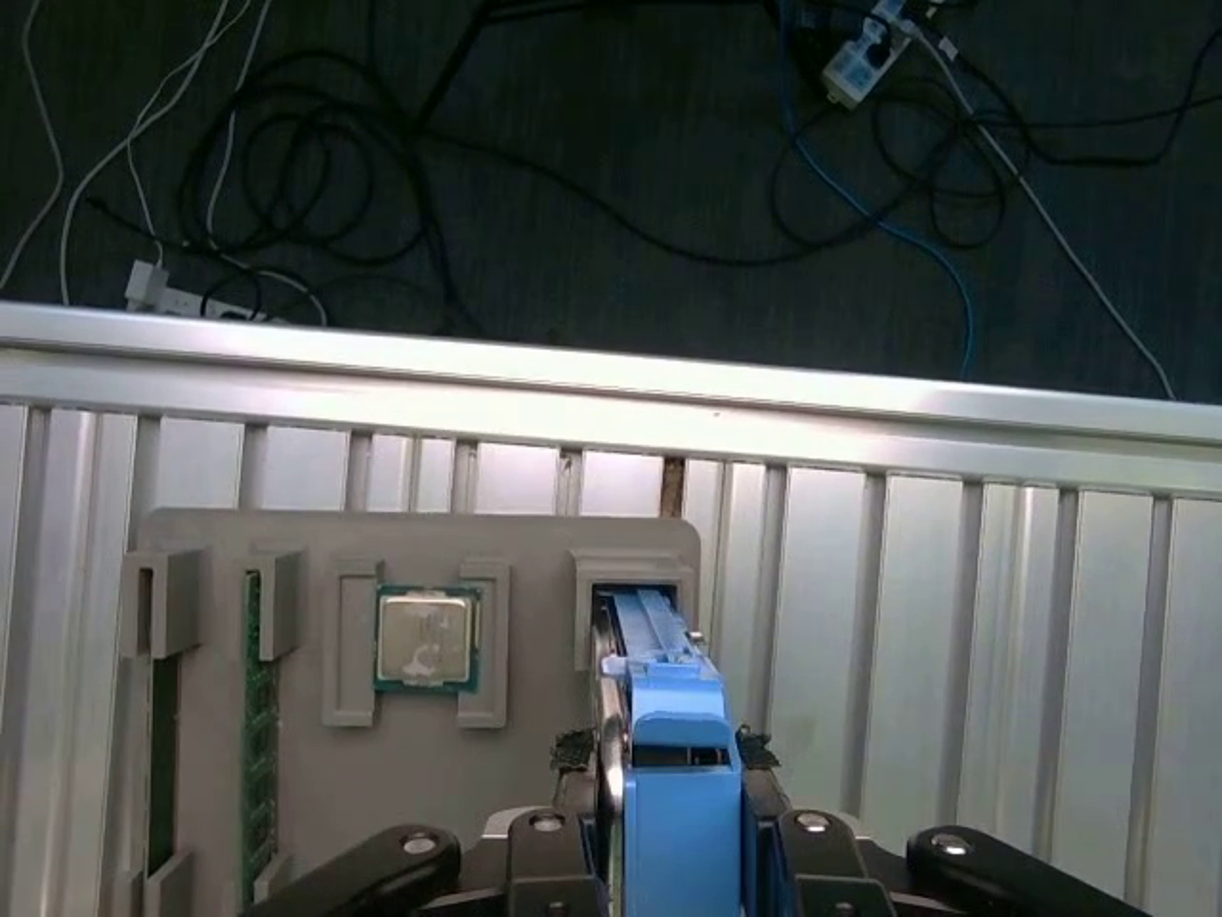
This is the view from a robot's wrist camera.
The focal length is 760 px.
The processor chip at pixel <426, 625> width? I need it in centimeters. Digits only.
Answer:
3.3
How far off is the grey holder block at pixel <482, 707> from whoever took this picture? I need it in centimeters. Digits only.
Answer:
26.7
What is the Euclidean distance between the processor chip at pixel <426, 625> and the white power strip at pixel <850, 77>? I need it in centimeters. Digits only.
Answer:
110.9
